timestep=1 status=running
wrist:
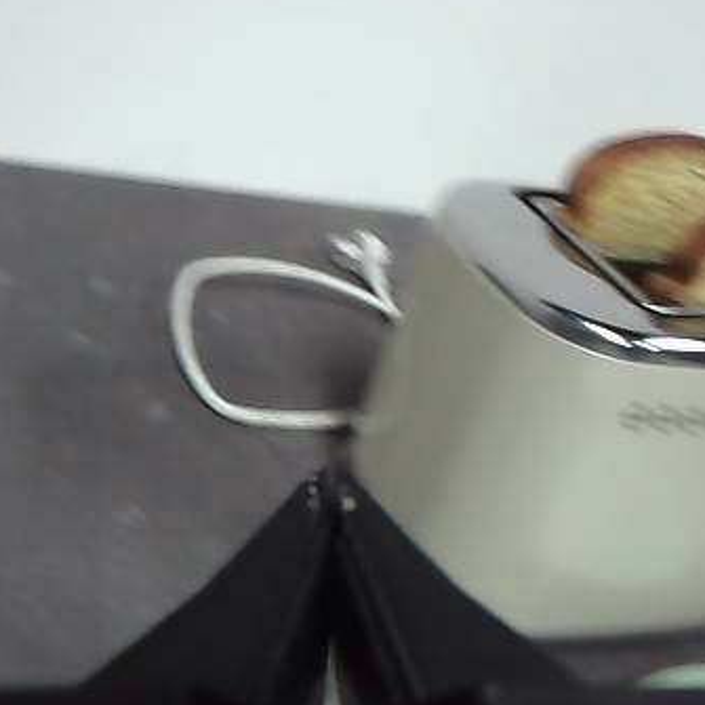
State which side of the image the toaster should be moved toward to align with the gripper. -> left
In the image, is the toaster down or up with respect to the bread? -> down
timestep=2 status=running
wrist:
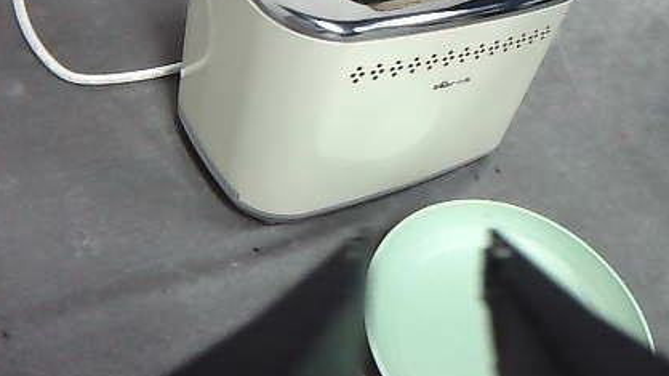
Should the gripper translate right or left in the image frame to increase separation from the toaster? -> right
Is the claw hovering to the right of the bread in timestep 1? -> No.
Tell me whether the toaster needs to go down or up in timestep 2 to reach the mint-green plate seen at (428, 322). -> down
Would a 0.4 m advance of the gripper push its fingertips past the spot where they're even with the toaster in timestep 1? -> Yes.
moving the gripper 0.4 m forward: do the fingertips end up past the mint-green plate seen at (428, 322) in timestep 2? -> Yes.
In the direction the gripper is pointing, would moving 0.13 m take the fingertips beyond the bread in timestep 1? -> No.
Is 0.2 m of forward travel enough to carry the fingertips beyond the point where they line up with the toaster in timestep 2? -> No.
